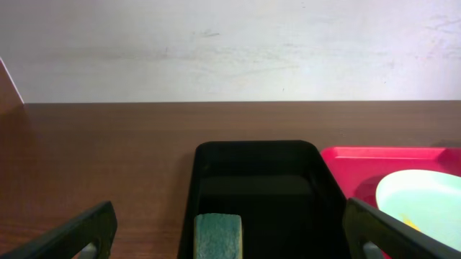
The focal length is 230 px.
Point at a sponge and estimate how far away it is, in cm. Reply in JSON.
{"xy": [217, 236], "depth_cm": 24.0}
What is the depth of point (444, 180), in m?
0.333
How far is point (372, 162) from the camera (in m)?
0.396
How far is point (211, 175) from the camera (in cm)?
36.8
